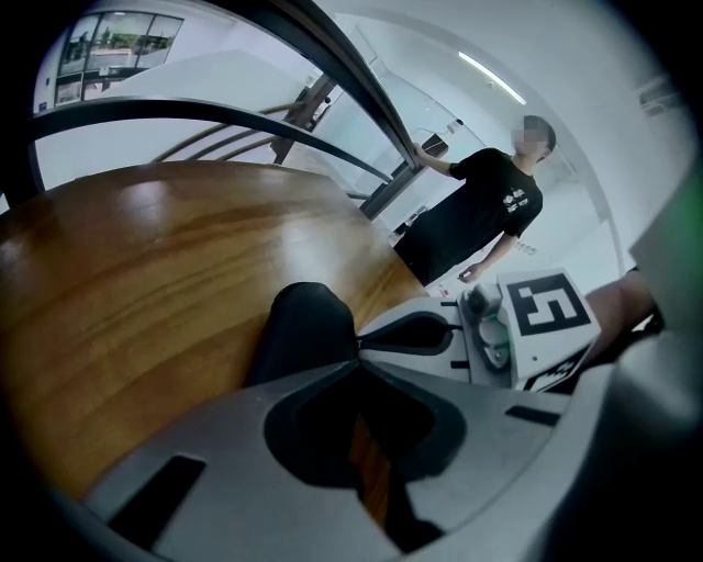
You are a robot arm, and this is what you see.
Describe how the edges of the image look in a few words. Dark, with curved fisheye distortion
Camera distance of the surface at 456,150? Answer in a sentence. In camera coordinates, the surface at 456,150 has a depth of 90.9 in.
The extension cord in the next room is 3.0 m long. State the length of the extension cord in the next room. 3.0 m
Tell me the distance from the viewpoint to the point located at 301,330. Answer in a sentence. Relative to the camera, the point located at 301,330 sits at a depth of 4.3 in.
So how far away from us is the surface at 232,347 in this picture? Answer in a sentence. From where the picture was taken, the surface at 232,347 is about 3.9 in away.
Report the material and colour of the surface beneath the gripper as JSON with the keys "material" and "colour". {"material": "wood", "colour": "brown"}
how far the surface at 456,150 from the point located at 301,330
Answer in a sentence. The distance of the surface at 456,150 from the point located at 301,330 is about 150.0 in.
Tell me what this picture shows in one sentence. A fisheye view shows a grey and black gripper above a glossy brown wooden surface, with a person in a black t-shirt standing nearby in a white-walled room.
